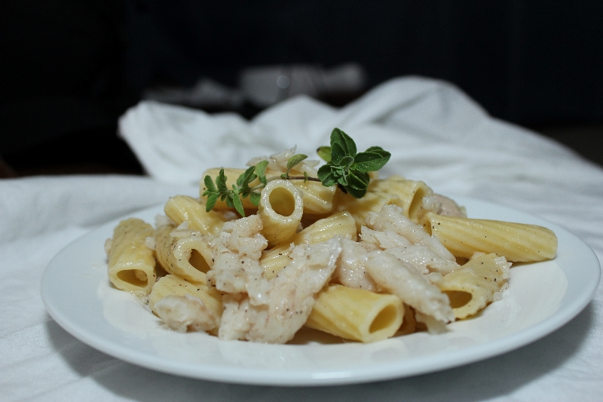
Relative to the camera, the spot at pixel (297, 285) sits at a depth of 10.4 in.
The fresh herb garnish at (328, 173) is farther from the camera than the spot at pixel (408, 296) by 1.7 in.
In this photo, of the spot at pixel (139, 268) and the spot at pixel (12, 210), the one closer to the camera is the spot at pixel (139, 268).
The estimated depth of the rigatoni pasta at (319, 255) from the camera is 10.5 in.
